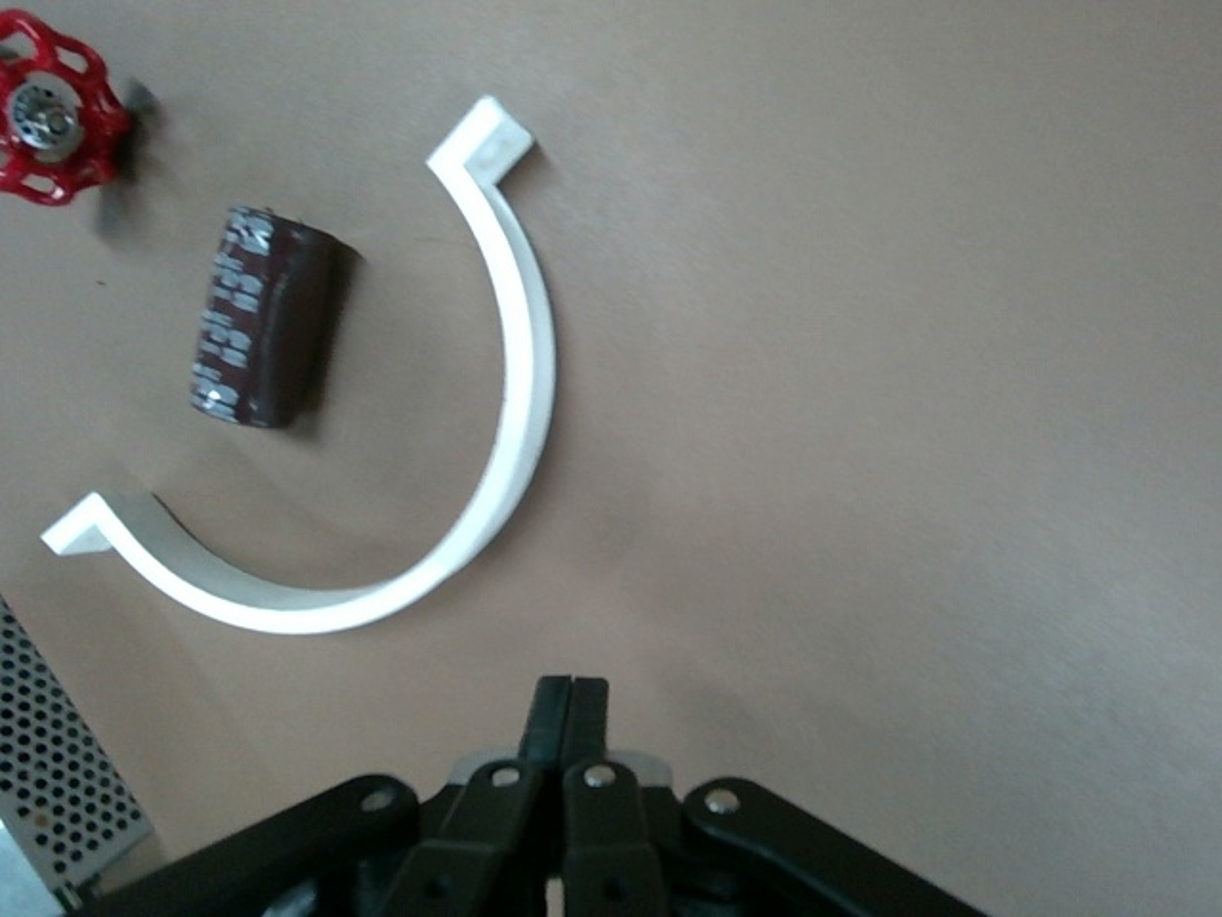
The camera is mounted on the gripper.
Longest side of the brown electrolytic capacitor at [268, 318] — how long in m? I make the brown electrolytic capacitor at [268, 318] about 0.060 m.
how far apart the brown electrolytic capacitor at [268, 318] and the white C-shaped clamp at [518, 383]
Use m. 0.076 m
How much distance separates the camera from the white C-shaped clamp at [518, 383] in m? About 0.204 m.
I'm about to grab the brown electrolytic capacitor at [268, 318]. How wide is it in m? 0.036 m wide.
